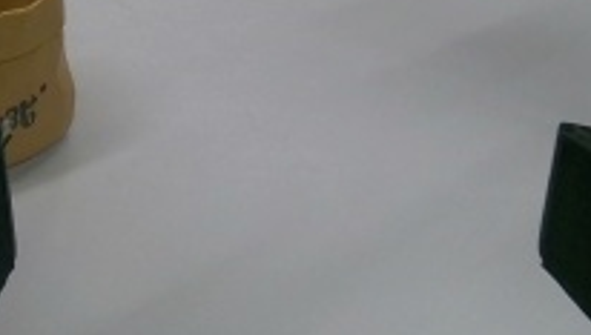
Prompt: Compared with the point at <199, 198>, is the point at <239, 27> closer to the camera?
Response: No

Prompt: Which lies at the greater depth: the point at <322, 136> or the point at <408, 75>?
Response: The point at <408, 75> lies farther out.

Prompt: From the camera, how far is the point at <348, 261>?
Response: 25.3 cm from the camera.

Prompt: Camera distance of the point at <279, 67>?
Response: It's roughly 32.8 cm from the lens.

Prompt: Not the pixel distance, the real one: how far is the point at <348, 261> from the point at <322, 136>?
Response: Approximately 6.9 cm.

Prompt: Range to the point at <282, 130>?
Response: I'd estimate 29.6 cm.

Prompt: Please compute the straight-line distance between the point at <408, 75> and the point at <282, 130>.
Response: Close to 8.9 cm.

